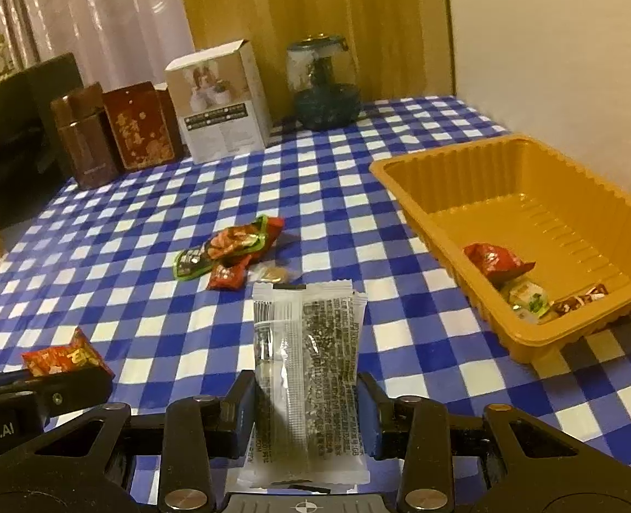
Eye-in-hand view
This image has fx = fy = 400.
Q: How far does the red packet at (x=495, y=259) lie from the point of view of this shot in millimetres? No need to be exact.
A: 307
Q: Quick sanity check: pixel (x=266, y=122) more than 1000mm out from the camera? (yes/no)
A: no
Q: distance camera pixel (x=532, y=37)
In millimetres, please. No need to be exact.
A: 464
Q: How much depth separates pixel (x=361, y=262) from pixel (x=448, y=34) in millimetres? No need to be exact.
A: 328
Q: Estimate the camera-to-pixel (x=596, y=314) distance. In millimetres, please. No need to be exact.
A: 205
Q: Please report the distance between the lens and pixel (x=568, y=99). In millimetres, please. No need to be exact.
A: 430
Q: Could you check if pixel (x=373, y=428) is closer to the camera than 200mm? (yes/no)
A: yes
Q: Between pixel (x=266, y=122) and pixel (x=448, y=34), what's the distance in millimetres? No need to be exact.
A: 417
